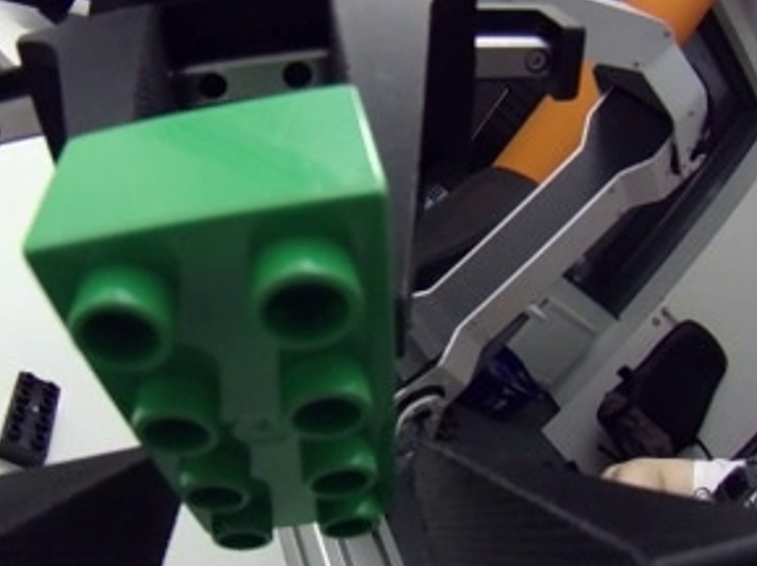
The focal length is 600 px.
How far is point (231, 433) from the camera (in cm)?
6.5
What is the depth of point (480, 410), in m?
2.767
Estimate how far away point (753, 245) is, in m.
2.461
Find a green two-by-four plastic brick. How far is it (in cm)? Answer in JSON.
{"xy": [208, 226], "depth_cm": 4.7}
